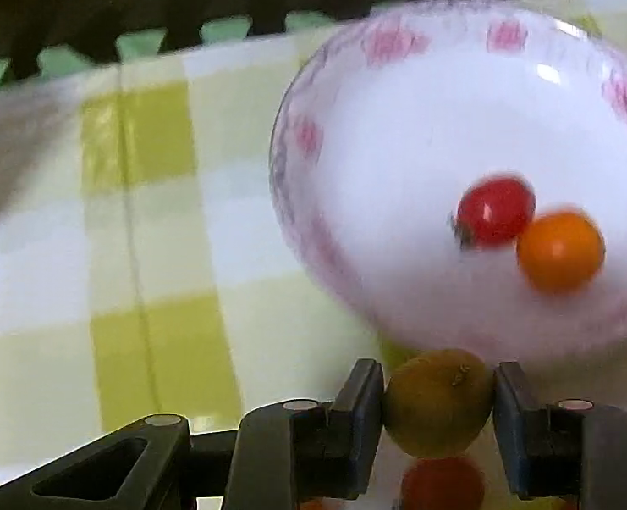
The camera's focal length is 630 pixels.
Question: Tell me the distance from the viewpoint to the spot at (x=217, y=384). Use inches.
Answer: 9.2 in

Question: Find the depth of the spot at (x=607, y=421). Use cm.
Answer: 9.3 cm

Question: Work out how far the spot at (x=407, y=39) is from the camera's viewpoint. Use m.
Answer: 0.282 m

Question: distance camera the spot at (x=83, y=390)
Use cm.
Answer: 23.3 cm

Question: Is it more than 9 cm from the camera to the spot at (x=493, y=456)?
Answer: yes

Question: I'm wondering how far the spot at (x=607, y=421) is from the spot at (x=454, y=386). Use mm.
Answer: 47 mm

